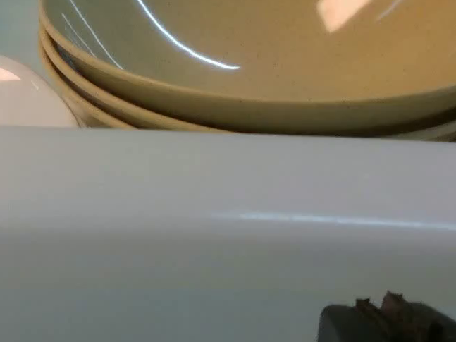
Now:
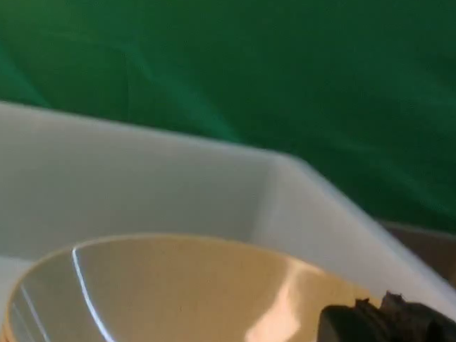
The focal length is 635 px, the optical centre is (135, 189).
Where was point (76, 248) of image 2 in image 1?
out of view
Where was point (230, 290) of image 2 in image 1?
out of view
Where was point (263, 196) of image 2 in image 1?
out of view
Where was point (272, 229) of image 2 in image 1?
out of view
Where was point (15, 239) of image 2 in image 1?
out of view
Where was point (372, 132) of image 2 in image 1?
out of view
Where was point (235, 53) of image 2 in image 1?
out of view
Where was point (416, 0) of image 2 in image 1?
out of view
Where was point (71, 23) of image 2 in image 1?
out of view
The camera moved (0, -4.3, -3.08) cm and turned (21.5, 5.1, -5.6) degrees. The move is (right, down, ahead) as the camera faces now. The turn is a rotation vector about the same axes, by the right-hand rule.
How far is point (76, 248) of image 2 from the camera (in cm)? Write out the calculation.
Match in image 1: out of view, so can't triangulate
Estimated depth ≈ 41.7 cm
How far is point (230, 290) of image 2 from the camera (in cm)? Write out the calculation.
Match in image 1: out of view, so can't triangulate
Estimated depth ≈ 42.8 cm
